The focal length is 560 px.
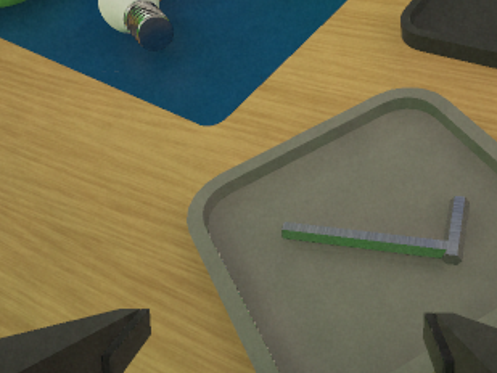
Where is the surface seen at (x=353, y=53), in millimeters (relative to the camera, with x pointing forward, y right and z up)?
(345, 66, 83)

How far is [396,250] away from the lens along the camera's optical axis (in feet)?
0.778

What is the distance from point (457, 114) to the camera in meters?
0.274

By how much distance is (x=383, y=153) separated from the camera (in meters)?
0.281

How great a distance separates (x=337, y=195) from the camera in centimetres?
27.2

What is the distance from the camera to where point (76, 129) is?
14.43 inches

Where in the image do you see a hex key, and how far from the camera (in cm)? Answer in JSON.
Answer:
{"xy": [393, 241], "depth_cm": 23.7}

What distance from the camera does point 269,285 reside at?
0.818 ft

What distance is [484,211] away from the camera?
24.3 centimetres

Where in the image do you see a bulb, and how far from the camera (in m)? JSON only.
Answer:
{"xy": [136, 10], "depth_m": 0.380}

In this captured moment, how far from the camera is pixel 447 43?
31.3cm

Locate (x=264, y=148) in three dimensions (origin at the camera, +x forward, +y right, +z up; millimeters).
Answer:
(311, 9, 21)

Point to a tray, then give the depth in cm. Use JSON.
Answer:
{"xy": [368, 299], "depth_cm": 23.1}
